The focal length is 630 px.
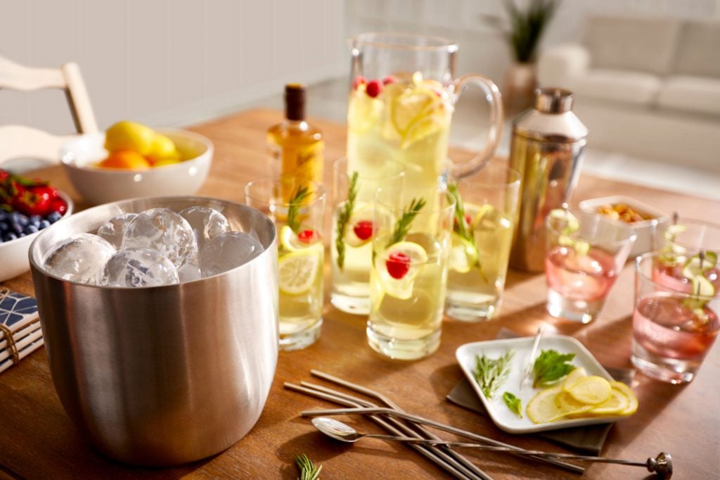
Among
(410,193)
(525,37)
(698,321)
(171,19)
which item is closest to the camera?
(698,321)

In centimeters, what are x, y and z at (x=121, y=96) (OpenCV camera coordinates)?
(-146, -88, 388)

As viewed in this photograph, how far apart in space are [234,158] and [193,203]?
786 millimetres

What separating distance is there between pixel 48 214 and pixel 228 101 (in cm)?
400

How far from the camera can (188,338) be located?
53 cm

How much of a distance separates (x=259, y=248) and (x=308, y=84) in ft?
18.6

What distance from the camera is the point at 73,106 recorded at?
1376 millimetres

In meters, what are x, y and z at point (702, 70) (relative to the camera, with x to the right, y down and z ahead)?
(2.48, -1.23, 4.58)

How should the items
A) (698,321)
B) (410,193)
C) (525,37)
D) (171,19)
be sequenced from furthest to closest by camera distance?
(525,37) > (171,19) > (410,193) > (698,321)

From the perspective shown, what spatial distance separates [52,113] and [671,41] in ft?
13.8

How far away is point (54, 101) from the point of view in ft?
11.4

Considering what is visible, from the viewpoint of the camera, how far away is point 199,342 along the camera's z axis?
0.54 m

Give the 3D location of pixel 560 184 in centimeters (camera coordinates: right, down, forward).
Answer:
(32, -9, 99)

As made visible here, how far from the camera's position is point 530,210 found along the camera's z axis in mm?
1007

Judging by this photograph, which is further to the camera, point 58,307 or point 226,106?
point 226,106

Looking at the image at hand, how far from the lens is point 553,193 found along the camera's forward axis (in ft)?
3.28

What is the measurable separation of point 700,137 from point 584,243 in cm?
385

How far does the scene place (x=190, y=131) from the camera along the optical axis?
1.67m

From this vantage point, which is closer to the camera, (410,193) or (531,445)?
(531,445)

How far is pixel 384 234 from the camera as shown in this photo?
2.55 feet

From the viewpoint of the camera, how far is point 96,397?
557 mm

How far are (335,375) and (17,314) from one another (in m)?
0.40

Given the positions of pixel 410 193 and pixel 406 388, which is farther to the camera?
pixel 410 193
